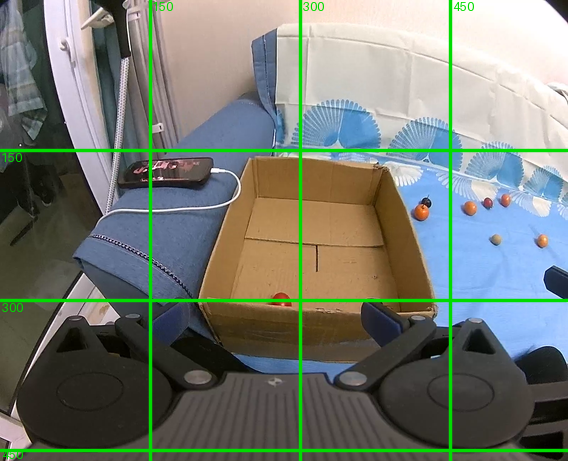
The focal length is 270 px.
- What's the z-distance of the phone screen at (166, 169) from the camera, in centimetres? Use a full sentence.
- Looking through the camera, the phone screen at (166, 169) is about 40.7 centimeters away.
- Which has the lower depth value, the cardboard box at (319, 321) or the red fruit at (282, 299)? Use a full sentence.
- Of the cardboard box at (319, 321) and the red fruit at (282, 299), the one in front from the camera's view is the cardboard box.
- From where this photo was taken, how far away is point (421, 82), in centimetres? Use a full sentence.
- From the viewpoint of this photo, point (421, 82) is 60.1 centimeters away.
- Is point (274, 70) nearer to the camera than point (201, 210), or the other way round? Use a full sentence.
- From the camera's viewpoint, the closer of point (201, 210) and point (274, 70) is point (201, 210).
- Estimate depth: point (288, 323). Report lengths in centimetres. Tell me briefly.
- Measured from the camera, point (288, 323) is 29.4 centimeters away.
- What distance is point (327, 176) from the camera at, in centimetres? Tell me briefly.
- The camera is separated from point (327, 176) by 53.3 centimeters.
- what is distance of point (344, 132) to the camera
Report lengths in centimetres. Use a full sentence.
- From where the picture was taken, point (344, 132) is about 73.7 centimeters away.
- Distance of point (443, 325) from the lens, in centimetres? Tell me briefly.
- The distance between the lens and point (443, 325) is 37.0 centimeters.
